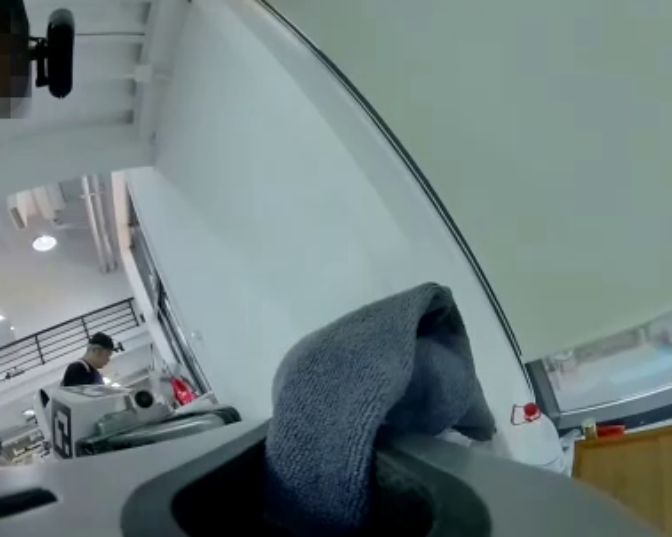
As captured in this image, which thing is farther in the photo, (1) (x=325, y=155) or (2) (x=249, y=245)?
(2) (x=249, y=245)

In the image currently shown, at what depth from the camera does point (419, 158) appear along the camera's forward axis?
70.8cm

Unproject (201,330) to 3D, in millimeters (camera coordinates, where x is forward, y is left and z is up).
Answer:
(1926, 1068, -484)

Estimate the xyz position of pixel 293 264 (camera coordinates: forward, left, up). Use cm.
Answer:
(87.9, 14.1, 1.3)

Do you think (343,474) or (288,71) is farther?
(288,71)

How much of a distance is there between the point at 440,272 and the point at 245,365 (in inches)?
50.93

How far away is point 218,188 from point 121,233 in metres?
5.050

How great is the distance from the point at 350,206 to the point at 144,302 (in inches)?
219.00

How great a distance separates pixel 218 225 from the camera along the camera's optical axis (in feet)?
3.920

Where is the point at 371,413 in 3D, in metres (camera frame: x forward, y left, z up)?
(0.078, -0.012, -0.046)

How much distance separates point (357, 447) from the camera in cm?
7.4

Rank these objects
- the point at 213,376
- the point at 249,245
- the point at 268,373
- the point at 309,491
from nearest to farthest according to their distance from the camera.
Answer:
the point at 309,491, the point at 249,245, the point at 268,373, the point at 213,376

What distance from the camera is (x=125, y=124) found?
1.473 m

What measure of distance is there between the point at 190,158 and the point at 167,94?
0.503 metres

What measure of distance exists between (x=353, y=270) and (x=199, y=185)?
1002mm

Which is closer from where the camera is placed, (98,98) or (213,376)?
(98,98)

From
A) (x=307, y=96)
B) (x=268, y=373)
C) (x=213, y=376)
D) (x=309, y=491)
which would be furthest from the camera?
(x=213, y=376)

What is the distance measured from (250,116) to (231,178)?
0.277m

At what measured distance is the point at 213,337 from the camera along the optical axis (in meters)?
1.746

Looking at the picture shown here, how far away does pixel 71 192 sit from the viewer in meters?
3.326

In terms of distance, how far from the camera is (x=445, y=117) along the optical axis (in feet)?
2.059

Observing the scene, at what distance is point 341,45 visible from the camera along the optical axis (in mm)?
747

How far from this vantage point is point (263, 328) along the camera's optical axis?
1165 millimetres
